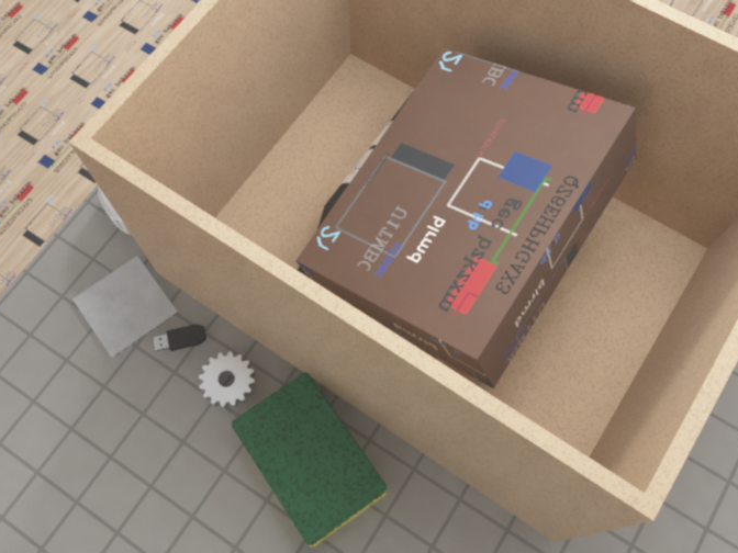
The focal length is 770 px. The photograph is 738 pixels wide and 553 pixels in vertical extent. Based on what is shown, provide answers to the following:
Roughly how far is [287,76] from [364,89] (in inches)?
4.11

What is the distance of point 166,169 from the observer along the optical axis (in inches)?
22.67

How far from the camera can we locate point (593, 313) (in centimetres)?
66.2

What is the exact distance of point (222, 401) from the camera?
62.4 cm

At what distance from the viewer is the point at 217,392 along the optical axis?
626 millimetres

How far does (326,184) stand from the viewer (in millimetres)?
709

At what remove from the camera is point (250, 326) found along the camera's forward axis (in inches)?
24.32

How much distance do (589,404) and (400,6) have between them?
1.215ft

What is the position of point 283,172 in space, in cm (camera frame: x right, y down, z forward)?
(-8.0, -9.7, 71.4)

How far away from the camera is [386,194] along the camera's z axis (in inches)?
22.33

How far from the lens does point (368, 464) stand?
0.586 metres

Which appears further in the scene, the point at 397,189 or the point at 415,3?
the point at 415,3

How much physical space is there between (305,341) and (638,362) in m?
0.290

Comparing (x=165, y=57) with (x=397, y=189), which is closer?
(x=165, y=57)

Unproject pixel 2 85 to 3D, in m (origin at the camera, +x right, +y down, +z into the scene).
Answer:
(-0.838, -0.439, 1.726)

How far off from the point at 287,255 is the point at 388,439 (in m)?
0.185

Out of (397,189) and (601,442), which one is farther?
(601,442)

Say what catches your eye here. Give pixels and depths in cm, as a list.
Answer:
- tile [124, 306]: 66.4 cm
- box [473, 209]: 53.9 cm
- plug [180, 338]: 64.8 cm
- sponge [309, 459]: 58.8 cm
